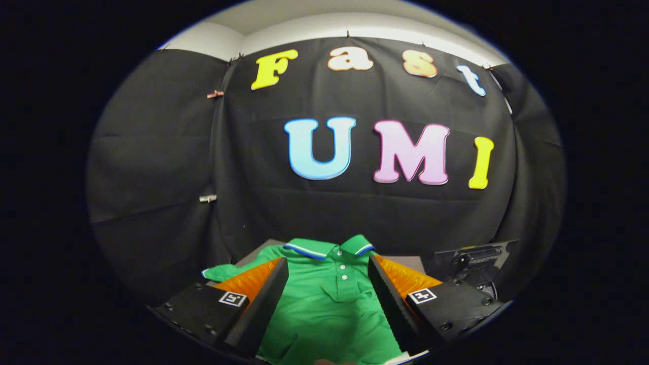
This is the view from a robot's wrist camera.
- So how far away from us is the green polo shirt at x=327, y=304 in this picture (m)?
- approximately 0.204 meters
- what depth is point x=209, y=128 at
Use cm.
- approximately 84.1 centimeters
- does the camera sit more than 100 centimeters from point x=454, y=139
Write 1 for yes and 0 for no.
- 0
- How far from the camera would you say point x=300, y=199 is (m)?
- approximately 0.847 meters
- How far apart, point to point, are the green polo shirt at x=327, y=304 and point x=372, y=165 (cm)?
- approximately 65.8 centimeters
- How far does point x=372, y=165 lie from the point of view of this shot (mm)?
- approximately 732 millimeters
